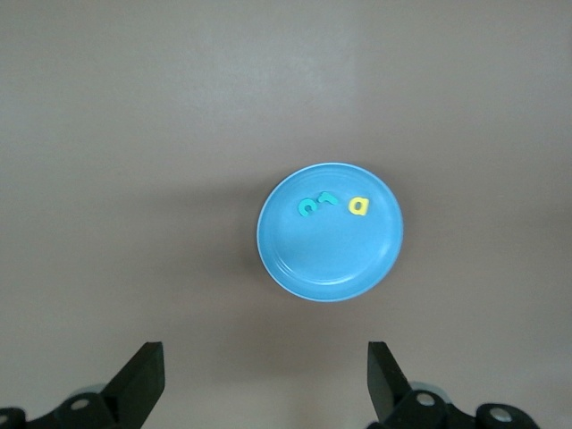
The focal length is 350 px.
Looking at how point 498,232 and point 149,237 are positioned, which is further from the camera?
point 498,232

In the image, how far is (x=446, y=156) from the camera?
0.474 meters

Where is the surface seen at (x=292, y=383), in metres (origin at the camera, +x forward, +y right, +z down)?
(0.555, 0.006, 0.266)

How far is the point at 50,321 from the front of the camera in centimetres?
50.0

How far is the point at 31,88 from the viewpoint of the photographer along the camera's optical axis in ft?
1.377

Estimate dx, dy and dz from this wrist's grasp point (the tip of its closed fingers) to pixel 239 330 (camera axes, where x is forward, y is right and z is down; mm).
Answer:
(359, -64, 107)

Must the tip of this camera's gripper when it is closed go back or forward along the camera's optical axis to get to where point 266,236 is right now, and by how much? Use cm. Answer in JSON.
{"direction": "forward", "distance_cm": 30.7}

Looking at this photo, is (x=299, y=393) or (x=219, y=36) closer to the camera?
(x=219, y=36)

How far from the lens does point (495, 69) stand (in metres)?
0.448

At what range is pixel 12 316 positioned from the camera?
1.622 feet

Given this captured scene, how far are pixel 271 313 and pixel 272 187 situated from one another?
191 millimetres

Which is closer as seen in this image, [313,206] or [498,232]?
[313,206]

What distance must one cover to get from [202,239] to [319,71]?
10.72 inches

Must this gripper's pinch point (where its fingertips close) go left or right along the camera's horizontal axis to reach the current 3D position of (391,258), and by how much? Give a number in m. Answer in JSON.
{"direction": "right", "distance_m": 0.153}

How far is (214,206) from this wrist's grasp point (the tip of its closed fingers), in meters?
0.330

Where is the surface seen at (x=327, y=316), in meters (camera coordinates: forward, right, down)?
(0.527, 0.059, 0.150)

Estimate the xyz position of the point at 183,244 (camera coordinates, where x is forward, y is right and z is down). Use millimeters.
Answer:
(483, -147, 36)

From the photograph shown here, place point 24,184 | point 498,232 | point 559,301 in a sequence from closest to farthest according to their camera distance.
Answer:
point 24,184 → point 498,232 → point 559,301

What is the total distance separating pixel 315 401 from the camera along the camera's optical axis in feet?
1.860

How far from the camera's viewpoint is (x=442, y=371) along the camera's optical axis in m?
0.568

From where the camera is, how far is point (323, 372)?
0.553 metres

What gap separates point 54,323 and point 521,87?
732 mm

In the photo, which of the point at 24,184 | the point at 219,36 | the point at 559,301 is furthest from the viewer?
the point at 559,301

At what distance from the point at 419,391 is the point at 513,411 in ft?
0.084

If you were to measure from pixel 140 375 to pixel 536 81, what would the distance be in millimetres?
559

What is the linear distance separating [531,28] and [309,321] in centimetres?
49.4

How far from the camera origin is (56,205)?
0.458m
